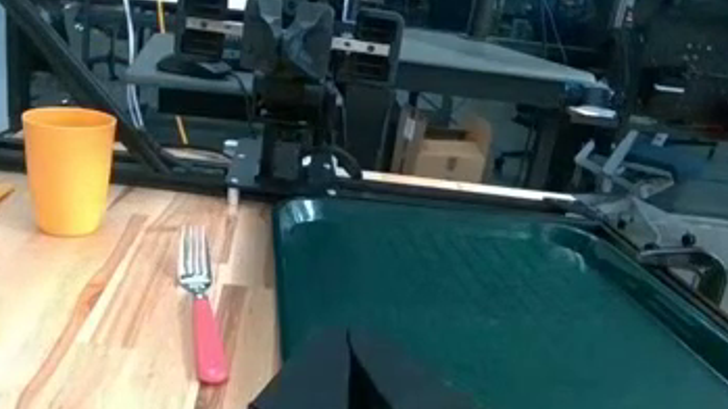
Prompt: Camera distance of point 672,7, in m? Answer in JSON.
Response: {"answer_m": 2.254}

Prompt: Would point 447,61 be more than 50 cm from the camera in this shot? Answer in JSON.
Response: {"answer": true}

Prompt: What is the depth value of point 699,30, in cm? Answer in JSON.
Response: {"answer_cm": 227.1}

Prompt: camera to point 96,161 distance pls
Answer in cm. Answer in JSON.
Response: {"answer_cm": 56.7}

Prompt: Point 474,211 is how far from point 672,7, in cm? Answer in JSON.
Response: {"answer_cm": 181.0}

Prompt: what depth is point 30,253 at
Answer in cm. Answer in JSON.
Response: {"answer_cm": 52.8}

